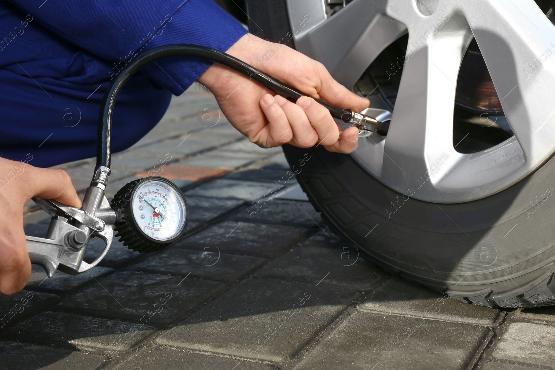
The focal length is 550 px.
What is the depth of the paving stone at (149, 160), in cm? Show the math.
Edge pixels: (111, 159), (172, 161)
Actual size ≈ 33.2 cm
Apparent size = √((172 - 111)² + (161 - 159)²) = 61 px
Distance from the camera = focal length · actual size / apparent size = 550 · 33.2 / 61 = 299.3 cm
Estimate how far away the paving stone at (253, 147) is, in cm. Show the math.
Edge pixels: (228, 145), (281, 150)
Actual size ≈ 31.4 cm
Apparent size = √((281 - 228)² + (150 - 145)²) = 53 px
Distance from the camera = focal length · actual size / apparent size = 550 · 31.4 / 53 = 325.8 cm
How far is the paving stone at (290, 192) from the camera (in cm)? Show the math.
Edge pixels: (277, 197), (308, 200)
Actual size ≈ 13.3 cm
Apparent size = √((308 - 277)² + (200 - 197)²) = 31 px
Distance from the camera = focal length · actual size / apparent size = 550 · 13.3 / 31 = 236.0 cm
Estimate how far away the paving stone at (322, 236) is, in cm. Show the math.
Edge pixels: (305, 241), (345, 246)
Actual size ≈ 13.7 cm
Apparent size = √((345 - 305)² + (246 - 241)²) = 40 px
Distance from the camera = focal length · actual size / apparent size = 550 · 13.7 / 40 = 188.4 cm
